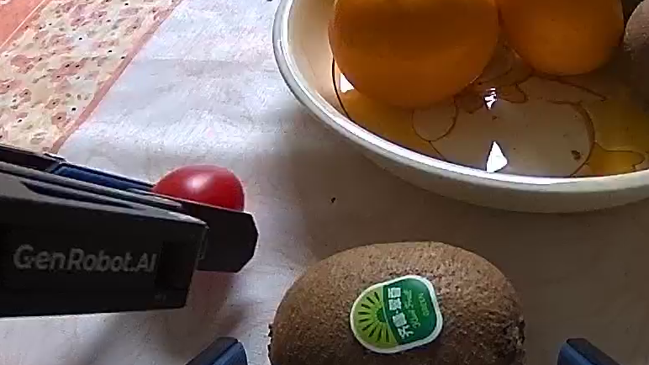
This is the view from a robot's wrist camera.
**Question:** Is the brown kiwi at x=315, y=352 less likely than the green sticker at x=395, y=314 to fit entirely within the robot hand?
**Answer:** yes

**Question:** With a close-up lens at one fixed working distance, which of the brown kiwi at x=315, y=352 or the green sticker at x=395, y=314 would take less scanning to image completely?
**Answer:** the green sticker

